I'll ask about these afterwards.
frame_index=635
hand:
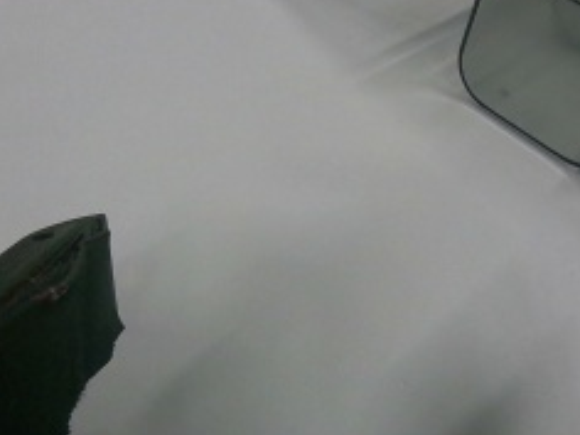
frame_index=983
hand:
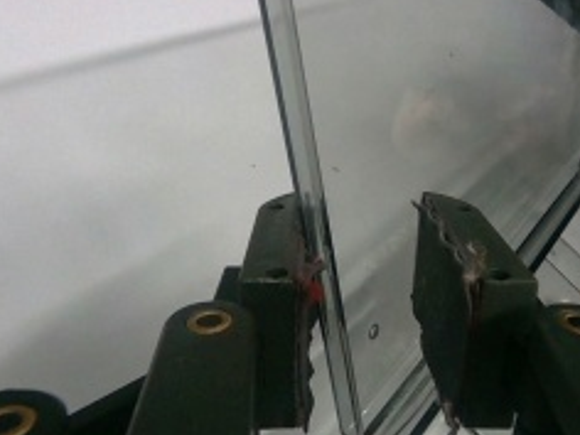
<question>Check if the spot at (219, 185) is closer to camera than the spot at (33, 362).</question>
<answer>no</answer>
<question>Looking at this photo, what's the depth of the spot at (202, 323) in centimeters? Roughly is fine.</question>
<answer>around 7 centimetres</answer>
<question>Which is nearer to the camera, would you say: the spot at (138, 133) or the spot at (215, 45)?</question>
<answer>the spot at (138, 133)</answer>
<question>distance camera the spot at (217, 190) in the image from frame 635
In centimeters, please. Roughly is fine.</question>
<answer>around 15 centimetres</answer>
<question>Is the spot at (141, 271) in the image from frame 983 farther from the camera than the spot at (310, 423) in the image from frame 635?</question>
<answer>yes</answer>
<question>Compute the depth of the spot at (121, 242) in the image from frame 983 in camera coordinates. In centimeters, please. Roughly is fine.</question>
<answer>around 16 centimetres</answer>
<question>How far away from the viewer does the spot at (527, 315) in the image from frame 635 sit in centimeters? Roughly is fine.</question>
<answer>around 13 centimetres</answer>
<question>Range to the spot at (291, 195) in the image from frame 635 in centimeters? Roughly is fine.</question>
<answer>around 15 centimetres</answer>
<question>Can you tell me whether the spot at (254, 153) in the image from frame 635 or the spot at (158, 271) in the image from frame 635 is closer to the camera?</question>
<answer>the spot at (158, 271) in the image from frame 635</answer>
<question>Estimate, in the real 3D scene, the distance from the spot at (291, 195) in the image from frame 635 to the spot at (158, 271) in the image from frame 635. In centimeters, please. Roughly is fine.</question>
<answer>around 4 centimetres</answer>
